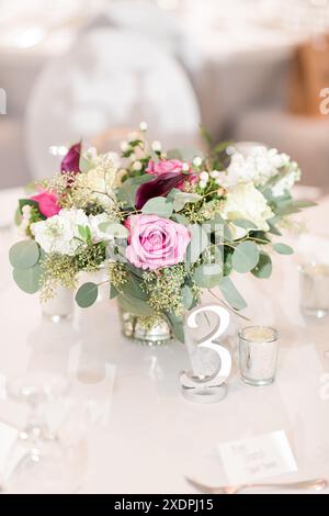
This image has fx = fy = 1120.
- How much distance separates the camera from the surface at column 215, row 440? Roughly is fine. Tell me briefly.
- About 1.2 metres from the camera.
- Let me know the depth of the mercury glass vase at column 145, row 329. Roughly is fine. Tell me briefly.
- The camera is 1.4 metres from the mercury glass vase at column 145, row 329.
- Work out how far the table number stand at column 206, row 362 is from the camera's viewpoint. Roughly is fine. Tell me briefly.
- Depth: 1.3 metres.
